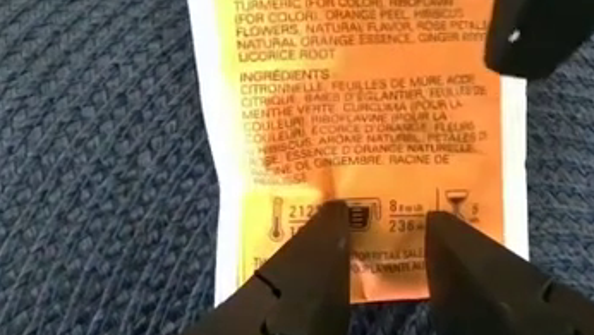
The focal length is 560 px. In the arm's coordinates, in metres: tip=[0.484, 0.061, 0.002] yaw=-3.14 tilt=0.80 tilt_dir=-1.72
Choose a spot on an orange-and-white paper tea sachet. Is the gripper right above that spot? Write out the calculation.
Orange-and-white paper tea sachet: pixel (361, 103)
Where the gripper would land: (391, 232)
Gap right in the image ≈ -0.009 m
Gap up in the image ≈ 0.021 m
Image right, in the arm's axes = (cos(yaw), sin(yaw)) = (cos(-3.14), sin(-3.14)) = (-1.000, -0.002)
Image up, in the arm's axes = (-sin(yaw), cos(yaw)) = (0.002, -1.000)
Move = gap right × image right + gap up × image up = -0.009 × (-1.000, -0.002) + 0.021 × (0.002, -1.000) = (0.009, -0.021) m
Target = tip + move = (0.484, 0.061) + (0.009, -0.021) = (0.493, 0.040) m
Distance to move = √(0.009² + (-0.021)²) = 0.023 m
Lined up (within 0.02 m)? 0.023 ≥ 0.02, so no
